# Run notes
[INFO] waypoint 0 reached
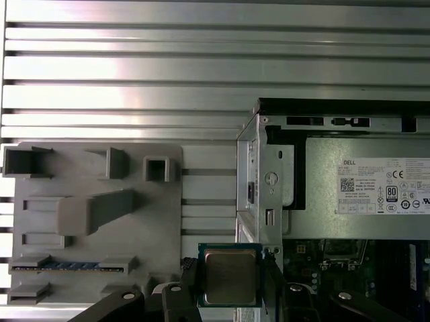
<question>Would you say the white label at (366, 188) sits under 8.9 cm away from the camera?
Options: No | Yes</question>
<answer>No</answer>
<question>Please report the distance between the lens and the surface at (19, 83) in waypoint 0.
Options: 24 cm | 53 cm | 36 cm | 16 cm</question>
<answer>36 cm</answer>
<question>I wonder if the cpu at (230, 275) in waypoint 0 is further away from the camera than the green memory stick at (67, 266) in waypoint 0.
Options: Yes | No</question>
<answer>No</answer>
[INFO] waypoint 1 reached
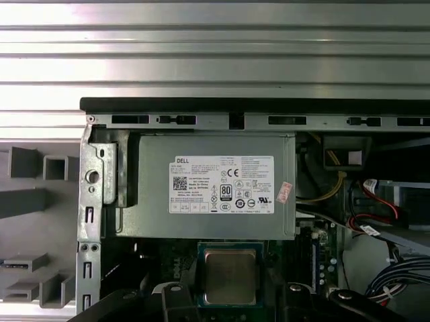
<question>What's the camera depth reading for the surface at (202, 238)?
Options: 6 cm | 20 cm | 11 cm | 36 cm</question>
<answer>20 cm</answer>
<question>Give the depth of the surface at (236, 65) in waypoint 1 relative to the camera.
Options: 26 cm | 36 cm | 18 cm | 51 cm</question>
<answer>36 cm</answer>
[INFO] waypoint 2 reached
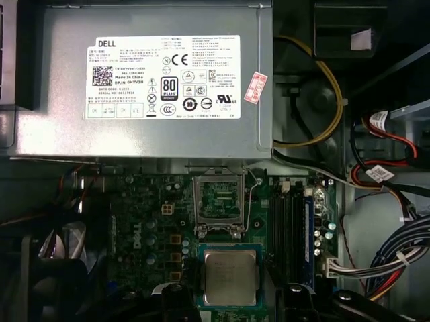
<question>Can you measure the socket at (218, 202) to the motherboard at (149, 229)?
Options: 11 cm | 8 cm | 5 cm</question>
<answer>8 cm</answer>
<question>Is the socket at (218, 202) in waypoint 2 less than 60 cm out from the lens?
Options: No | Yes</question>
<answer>Yes</answer>
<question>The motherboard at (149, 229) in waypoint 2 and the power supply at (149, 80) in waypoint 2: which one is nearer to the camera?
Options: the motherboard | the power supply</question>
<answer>the power supply</answer>
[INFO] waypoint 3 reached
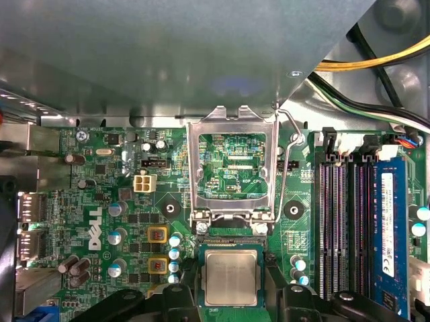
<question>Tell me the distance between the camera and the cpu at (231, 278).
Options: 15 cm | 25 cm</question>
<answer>15 cm</answer>
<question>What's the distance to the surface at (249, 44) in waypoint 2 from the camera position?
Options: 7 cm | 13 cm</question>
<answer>13 cm</answer>
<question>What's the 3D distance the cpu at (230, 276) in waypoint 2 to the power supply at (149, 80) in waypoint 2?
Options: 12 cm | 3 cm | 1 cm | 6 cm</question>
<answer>12 cm</answer>
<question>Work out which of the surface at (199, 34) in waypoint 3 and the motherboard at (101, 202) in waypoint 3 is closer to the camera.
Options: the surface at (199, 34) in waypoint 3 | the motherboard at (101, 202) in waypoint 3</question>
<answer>the surface at (199, 34) in waypoint 3</answer>
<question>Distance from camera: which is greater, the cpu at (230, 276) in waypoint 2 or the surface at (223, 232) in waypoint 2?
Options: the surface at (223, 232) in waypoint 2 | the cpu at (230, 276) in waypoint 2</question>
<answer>the surface at (223, 232) in waypoint 2</answer>
